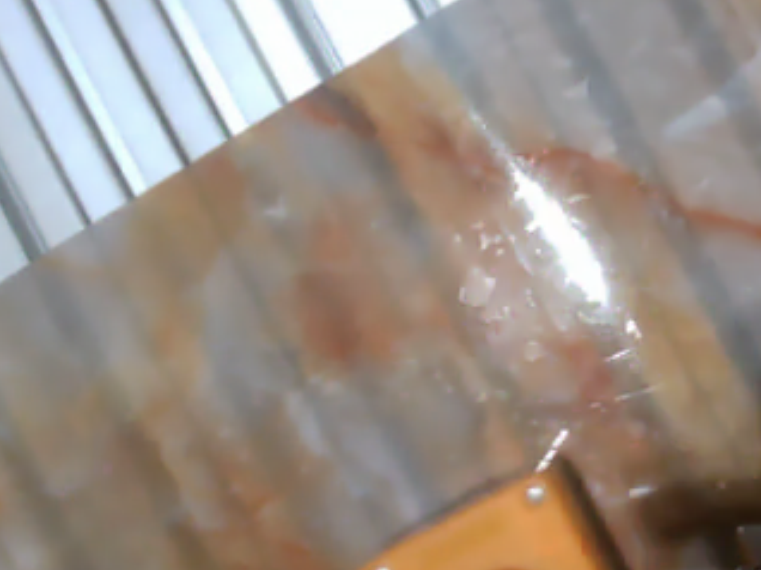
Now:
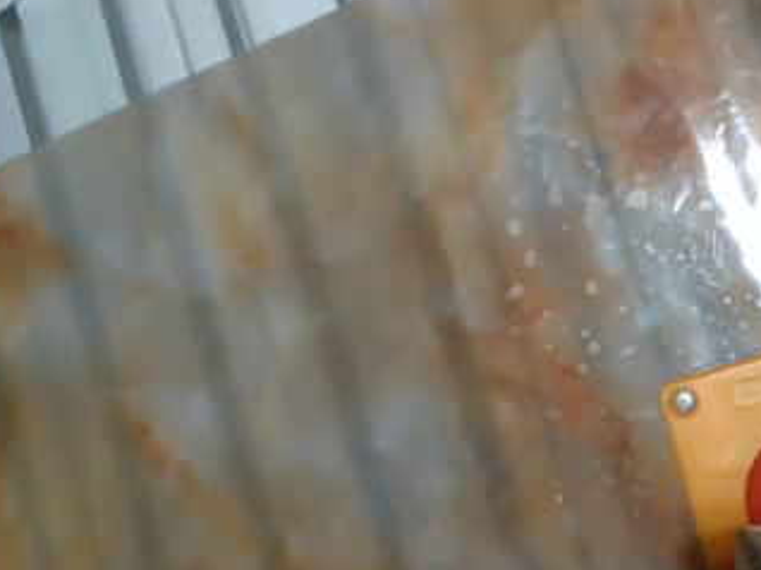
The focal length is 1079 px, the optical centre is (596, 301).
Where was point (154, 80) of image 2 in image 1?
out of view
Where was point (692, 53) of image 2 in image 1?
[354, 256]
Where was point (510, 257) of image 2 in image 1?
[225, 458]
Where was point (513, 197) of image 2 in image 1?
[218, 405]
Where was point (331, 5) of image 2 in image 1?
[22, 262]
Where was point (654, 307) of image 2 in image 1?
[362, 476]
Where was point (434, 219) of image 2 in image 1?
[151, 437]
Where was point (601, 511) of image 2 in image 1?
out of view
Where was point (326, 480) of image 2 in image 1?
out of view
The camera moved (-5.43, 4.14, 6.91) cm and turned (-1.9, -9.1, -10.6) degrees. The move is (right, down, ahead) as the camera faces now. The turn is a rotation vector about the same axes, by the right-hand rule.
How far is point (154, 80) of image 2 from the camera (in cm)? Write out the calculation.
Match in image 1: out of view, so can't triangulate
Depth by eye ≈ 41.0 cm
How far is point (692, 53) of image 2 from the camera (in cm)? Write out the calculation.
Match in image 1: (354, 256)
Lens distortion: small
Without the rotation = (354, 256) rotated by (1.9, 9.1, 10.6) degrees = (543, 194)
Parallax in x = 543 - 692 = -149 px
Pixels from centre = 543 - 596 = -53 px
Depth = (focal length · move right - pixels from centre · move ahead) / parallax = (1079 · (-5.43) - (-53) · 6.91) / (-149) = (-5858.97 - (-366.23)) / (-149) = -5492.74 / (-149) = 36.9 cm
